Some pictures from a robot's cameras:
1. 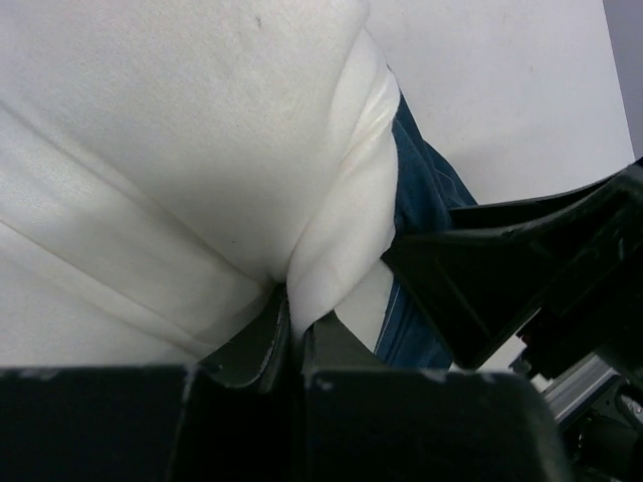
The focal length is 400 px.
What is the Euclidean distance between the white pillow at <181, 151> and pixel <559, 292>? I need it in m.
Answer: 0.144 m
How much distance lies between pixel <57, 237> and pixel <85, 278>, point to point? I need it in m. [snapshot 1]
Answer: 0.019 m
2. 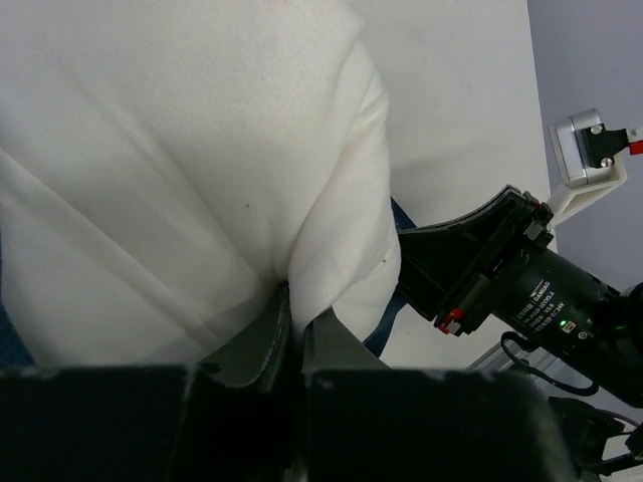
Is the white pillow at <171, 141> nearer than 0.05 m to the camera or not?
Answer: No
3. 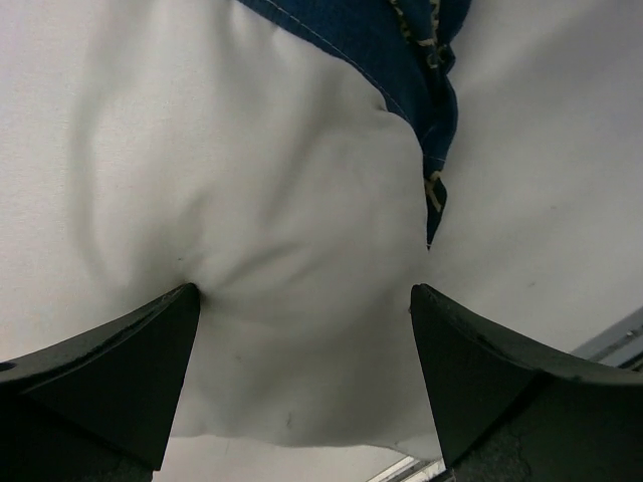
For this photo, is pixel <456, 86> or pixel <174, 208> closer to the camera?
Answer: Pixel <174, 208>
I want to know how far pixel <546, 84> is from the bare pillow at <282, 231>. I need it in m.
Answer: 0.246 m
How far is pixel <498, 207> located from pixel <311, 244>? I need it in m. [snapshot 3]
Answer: 0.192 m
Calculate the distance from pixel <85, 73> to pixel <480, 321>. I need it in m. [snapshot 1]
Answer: 0.187 m
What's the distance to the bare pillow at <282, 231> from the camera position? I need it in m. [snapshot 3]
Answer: 0.149 m
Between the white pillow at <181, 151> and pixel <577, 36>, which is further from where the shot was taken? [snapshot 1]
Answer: Pixel <577, 36>
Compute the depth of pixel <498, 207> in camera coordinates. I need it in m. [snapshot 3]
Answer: 0.286 m
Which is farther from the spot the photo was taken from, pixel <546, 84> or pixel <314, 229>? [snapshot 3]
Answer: Pixel <546, 84>
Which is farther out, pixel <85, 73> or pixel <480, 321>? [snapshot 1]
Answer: Pixel <480, 321>
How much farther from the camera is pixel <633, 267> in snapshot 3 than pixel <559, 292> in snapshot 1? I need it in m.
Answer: 0.138 m
